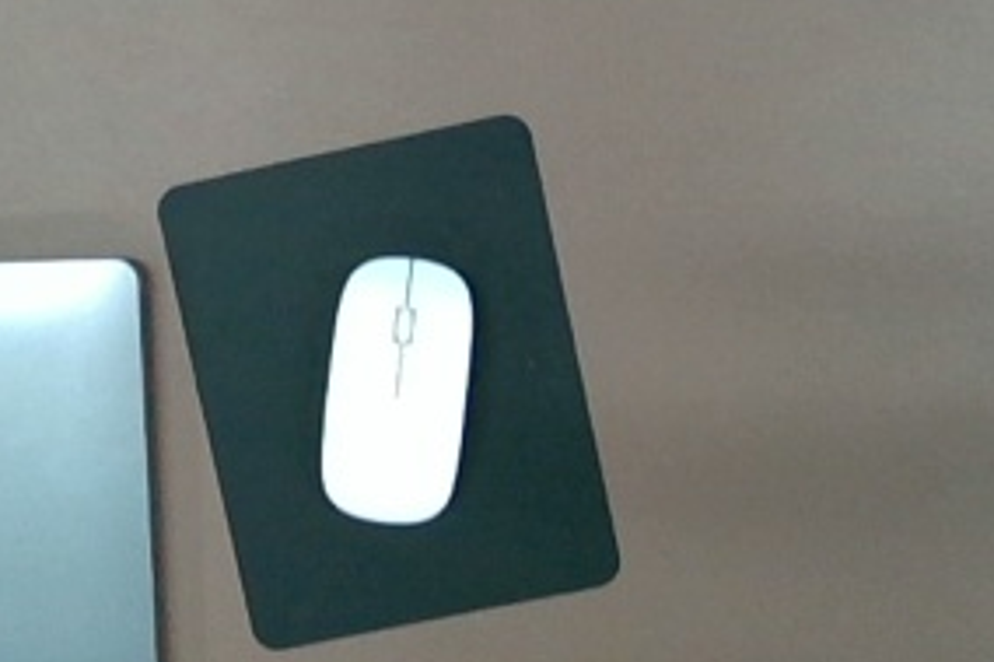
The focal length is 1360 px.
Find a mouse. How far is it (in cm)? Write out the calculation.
Pixel: (393, 415)
Endpoints: (382, 524), (413, 256)
Apparent size = sqrt((413 - 382)**2 + (524 - 256)**2) = 270 px
Physical size ~ 11.4 cm
Depth = focal length * physical size / apparent size = 1360 * 11.4 / 270 = 57.4 cm
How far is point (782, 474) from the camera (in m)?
0.588
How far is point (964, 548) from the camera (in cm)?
58.7
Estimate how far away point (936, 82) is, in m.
0.577
